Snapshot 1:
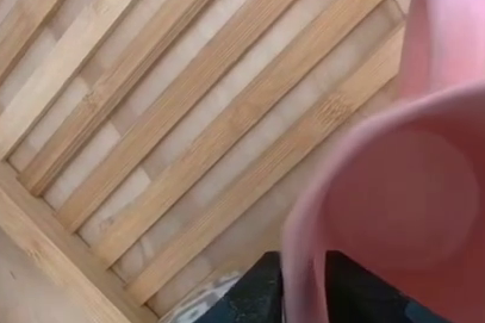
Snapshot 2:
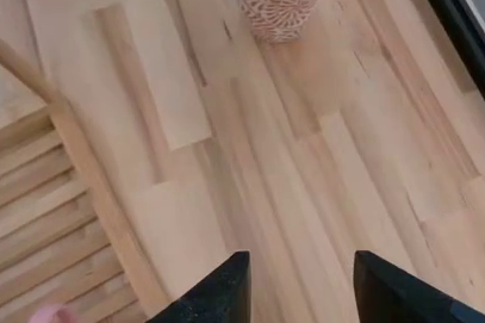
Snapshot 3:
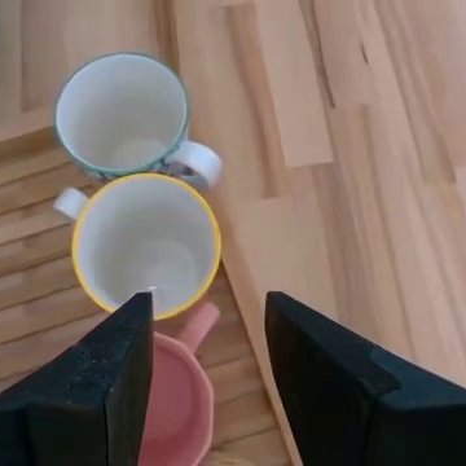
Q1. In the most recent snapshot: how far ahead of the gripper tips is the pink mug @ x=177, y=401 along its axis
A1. roughly 14.7 cm

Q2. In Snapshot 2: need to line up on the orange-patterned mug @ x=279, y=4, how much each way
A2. left 0.4 cm and up 9.5 cm

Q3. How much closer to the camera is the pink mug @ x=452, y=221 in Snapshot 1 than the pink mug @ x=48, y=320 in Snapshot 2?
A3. 7.5 cm

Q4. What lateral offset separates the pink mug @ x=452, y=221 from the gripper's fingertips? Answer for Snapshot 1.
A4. right 6.9 cm

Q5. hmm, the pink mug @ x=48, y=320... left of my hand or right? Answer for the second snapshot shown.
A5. left

